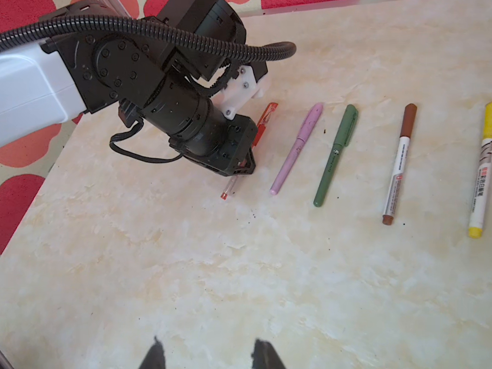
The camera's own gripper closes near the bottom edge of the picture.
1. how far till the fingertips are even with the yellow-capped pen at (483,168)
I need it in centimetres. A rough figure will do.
22 cm.
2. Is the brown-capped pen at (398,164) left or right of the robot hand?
Right.
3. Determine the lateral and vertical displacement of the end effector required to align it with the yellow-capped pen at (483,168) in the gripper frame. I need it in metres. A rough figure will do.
0.28 m to the right / 0.04 m down.
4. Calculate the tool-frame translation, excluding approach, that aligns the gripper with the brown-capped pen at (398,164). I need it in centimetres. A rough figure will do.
22 cm to the right / 5 cm down.
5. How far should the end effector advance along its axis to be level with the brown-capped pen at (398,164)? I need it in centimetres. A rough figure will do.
26 cm.
